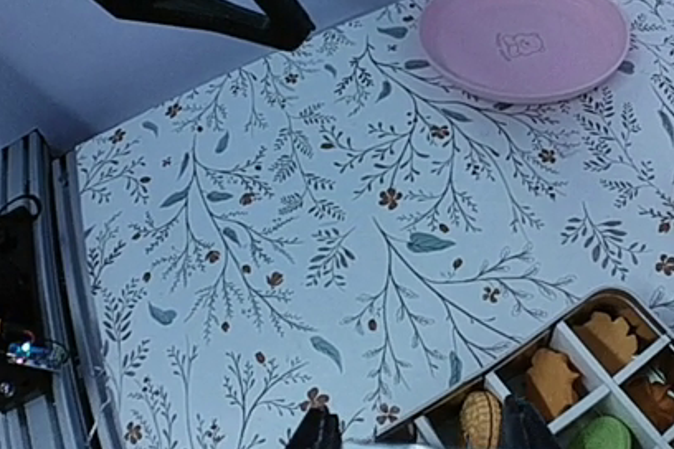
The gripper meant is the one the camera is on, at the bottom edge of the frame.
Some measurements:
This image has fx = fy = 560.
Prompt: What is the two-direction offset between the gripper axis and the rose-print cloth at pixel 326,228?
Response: 6.6 cm left / 14.5 cm down.

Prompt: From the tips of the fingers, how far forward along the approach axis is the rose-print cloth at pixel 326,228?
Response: 28.1 cm.

